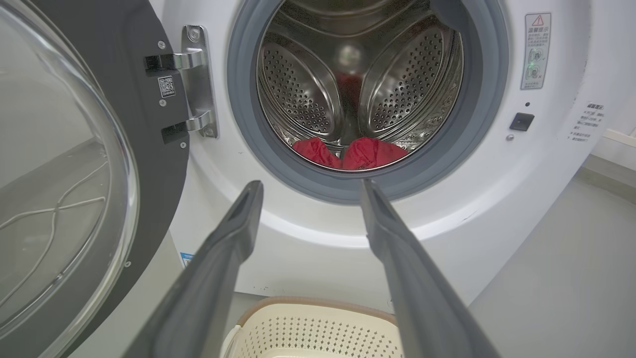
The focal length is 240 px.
Between the spot at <119, 163> and the spot at <144, 298>, the one that comes first in depth is the spot at <119, 163>.
In camera coordinates, the spot at <539, 205> has a depth of 345mm.
The vector from the spot at <519, 159> to the spot at <127, 22> has a length of 476mm.
The segment joining the spot at <144, 298> and the spot at <253, 102> has a length of 543mm.
As for the spot at <253, 102> and the spot at <264, 279>, the farther away is the spot at <264, 279>.
